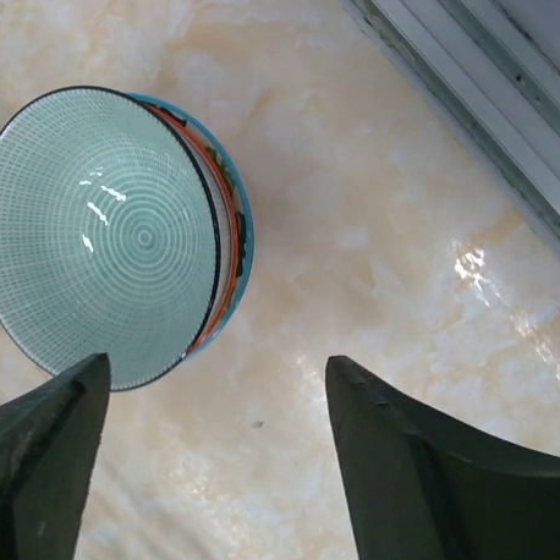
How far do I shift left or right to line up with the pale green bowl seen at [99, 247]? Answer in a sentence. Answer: The TCP must translate sideways to align with the pale green bowl seen at [99, 247], by 6 cm left.
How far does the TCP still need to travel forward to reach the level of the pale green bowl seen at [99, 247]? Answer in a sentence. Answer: Counting only the direction the gripper points, the pale green bowl seen at [99, 247] is ahead of the jaw tips by 8 cm.
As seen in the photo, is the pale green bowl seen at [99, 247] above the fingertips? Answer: Yes.
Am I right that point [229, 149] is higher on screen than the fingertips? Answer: Yes.
